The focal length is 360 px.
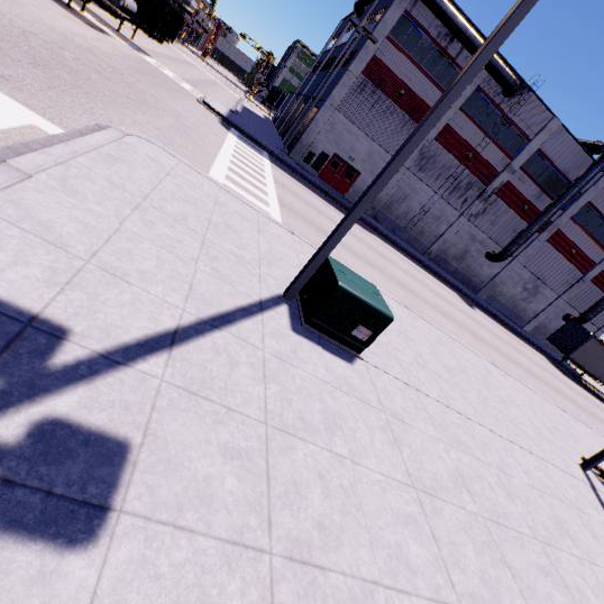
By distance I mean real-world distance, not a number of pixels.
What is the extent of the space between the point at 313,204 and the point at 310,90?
83.4 ft

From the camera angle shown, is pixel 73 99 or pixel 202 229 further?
pixel 73 99

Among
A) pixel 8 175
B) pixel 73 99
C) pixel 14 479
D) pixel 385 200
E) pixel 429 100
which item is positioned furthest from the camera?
pixel 385 200

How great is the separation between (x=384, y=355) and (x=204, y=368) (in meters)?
4.88

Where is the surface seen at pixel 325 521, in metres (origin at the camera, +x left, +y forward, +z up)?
(-0.21, 3.60, -2.09)

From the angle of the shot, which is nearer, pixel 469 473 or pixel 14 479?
pixel 14 479

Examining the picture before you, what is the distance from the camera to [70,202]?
472 cm

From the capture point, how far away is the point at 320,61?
139 feet

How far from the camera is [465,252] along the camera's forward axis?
35532 mm

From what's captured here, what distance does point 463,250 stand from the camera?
35.4m

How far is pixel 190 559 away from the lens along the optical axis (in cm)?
257

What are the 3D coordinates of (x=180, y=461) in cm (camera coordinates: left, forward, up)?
(103, 305, -133)

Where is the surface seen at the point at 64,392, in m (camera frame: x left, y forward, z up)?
(1.90, 2.82, -0.71)

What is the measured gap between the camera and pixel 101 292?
3.88 m

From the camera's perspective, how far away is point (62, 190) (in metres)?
4.82

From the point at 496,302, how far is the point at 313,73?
111ft

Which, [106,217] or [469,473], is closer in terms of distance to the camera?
[106,217]

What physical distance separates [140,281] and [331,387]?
3.13m

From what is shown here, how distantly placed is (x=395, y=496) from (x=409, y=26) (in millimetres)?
30910

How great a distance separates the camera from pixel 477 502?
5.82 m

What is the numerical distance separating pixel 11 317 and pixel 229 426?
2.20 m

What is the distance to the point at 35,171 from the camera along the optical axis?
15.4 feet

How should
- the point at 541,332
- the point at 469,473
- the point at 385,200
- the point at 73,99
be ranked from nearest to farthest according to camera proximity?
the point at 469,473 → the point at 73,99 → the point at 385,200 → the point at 541,332
